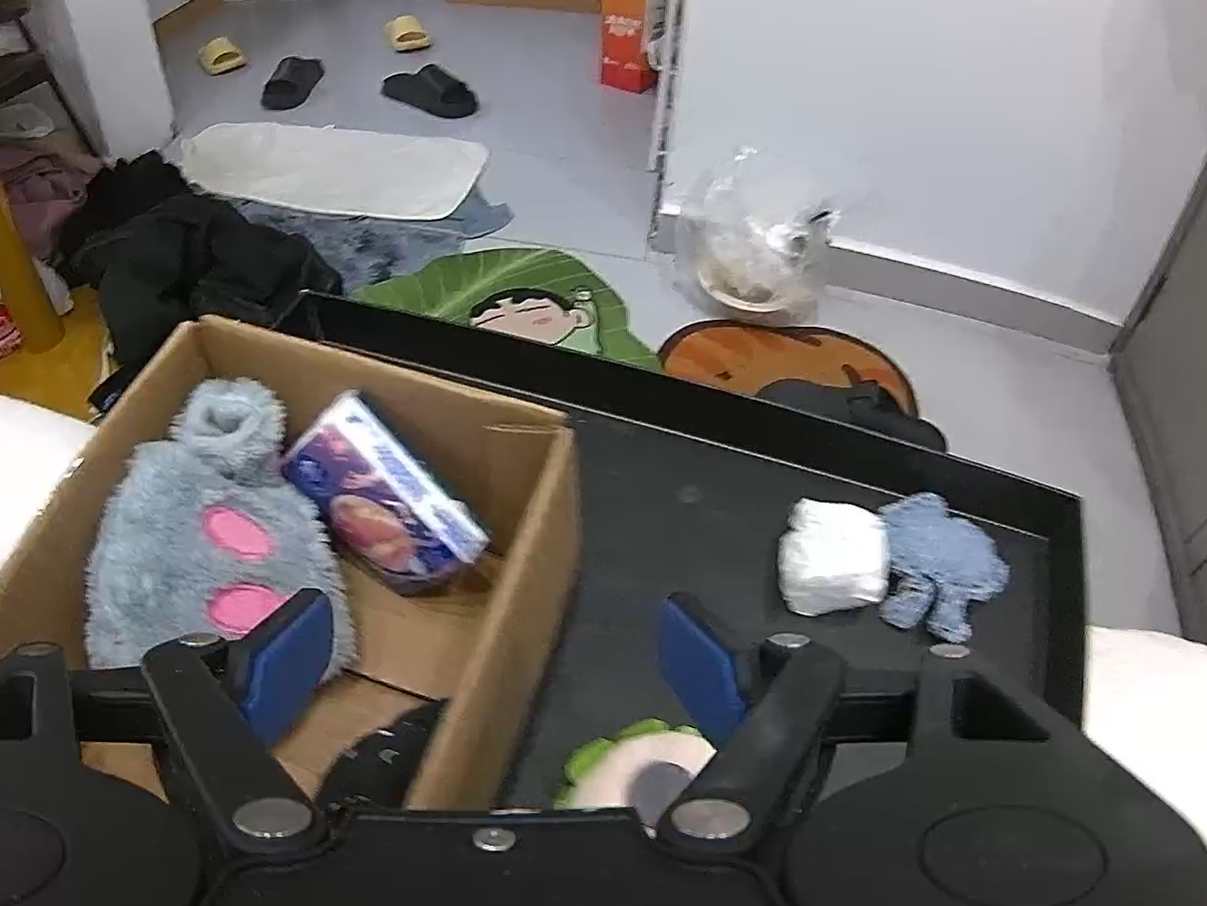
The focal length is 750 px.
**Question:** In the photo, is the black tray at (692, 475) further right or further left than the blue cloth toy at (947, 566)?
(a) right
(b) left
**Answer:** (b) left

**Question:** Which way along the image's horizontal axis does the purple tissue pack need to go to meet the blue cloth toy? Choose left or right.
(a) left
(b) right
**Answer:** (b) right

